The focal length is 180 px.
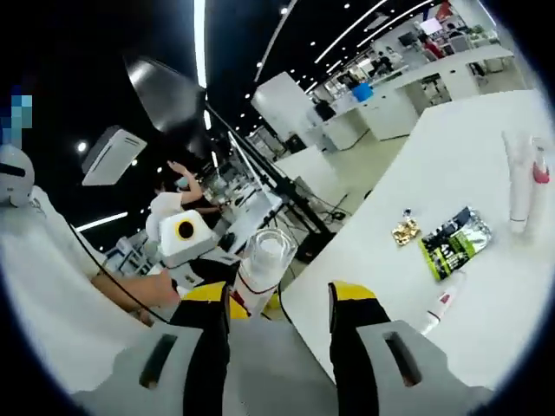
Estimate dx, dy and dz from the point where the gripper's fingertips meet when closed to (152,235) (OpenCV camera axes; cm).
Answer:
(-18.6, -1.3, 8.0)

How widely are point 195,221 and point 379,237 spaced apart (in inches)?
15.62

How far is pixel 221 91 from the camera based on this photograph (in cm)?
343.2

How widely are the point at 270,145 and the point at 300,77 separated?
2447 mm

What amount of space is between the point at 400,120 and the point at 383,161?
0.733 metres

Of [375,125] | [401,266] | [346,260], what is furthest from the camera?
[375,125]

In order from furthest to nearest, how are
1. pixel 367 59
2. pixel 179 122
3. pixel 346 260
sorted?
pixel 367 59 > pixel 179 122 > pixel 346 260

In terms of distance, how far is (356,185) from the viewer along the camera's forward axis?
221.6 centimetres

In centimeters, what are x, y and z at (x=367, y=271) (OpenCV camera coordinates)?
(19.2, 14.6, 34.7)

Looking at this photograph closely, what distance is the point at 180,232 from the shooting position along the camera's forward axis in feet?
0.694

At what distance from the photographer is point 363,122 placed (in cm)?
336.7

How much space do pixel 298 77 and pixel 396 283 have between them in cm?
607.1

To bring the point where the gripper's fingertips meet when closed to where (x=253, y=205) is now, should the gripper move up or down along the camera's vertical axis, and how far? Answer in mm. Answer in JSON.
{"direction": "up", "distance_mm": 51}

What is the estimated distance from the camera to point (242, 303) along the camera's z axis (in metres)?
0.142

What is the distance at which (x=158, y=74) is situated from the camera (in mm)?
295

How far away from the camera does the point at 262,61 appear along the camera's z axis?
3.059m

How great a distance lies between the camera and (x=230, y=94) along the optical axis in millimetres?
3836

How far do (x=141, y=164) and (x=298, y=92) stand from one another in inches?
168.47

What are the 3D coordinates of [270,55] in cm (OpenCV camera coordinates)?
(-19.8, -338.7, 313.0)

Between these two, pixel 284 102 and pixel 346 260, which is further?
pixel 284 102

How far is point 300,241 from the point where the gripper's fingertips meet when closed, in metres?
1.903

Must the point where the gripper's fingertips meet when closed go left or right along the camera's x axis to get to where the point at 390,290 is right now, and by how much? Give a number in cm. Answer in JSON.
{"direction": "right", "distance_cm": 19.6}

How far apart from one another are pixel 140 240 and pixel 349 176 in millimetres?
5974

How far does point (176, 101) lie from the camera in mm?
402

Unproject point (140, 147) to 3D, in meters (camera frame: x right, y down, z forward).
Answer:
(-2.125, -0.877, 2.141)

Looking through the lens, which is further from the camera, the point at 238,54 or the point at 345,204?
the point at 238,54

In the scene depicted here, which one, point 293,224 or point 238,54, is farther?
point 238,54
